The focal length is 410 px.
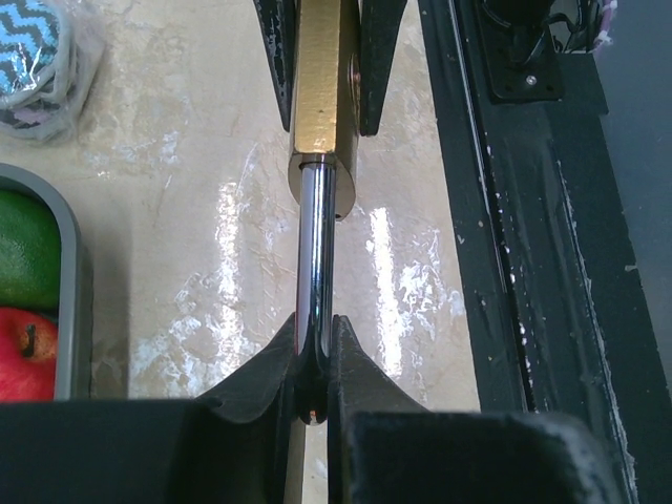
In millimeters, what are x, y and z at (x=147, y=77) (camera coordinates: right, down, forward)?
(-163, -149, 338)

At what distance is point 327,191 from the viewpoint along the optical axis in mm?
89

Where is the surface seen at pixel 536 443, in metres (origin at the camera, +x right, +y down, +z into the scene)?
(0.015, 0.015, 0.032)

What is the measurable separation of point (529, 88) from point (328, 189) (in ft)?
1.158

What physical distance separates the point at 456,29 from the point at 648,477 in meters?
0.407

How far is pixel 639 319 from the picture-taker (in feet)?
1.070

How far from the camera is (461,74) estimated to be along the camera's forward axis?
379 millimetres

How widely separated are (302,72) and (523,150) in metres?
0.322

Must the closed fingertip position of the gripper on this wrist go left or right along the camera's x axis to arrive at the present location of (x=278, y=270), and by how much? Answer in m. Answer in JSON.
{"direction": "left", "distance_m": 0.040}

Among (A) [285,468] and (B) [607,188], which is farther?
(B) [607,188]

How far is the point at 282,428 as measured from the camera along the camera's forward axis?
0.073 metres

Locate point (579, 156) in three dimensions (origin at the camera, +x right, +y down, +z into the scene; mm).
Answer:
(209, -87, 358)

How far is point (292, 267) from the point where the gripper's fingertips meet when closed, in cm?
16.8

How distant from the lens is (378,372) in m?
0.091

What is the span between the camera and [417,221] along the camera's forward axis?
13.16 inches

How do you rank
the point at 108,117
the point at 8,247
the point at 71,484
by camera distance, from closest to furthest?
the point at 71,484, the point at 8,247, the point at 108,117

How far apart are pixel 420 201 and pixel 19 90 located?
29.5 cm

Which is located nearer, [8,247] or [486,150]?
[8,247]

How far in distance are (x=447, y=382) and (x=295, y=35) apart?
0.267m

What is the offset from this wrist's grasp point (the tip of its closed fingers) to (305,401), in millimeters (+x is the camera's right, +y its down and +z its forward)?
(-1, 11, -50)

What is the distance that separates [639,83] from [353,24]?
1.354ft

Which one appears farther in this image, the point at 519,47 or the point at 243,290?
the point at 519,47

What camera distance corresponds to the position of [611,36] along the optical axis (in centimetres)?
39.6

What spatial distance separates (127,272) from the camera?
0.977ft

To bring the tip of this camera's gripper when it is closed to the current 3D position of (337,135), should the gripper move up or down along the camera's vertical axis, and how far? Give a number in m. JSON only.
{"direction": "up", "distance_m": 0.049}

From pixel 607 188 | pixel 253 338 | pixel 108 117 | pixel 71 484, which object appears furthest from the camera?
pixel 607 188

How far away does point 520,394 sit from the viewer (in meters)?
0.310
